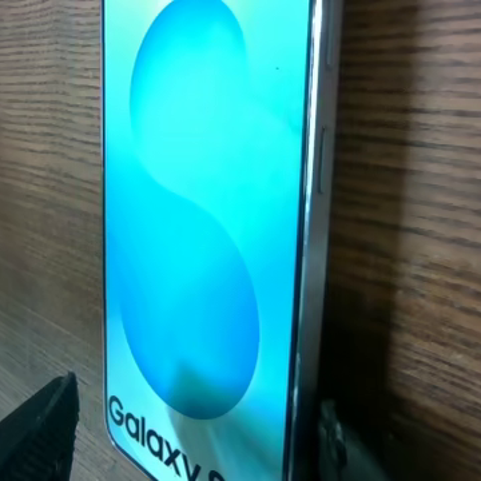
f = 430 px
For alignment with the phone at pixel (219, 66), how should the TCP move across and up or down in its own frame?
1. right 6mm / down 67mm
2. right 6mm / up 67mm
2
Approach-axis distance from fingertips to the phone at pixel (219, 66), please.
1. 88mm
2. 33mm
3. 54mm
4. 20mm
4
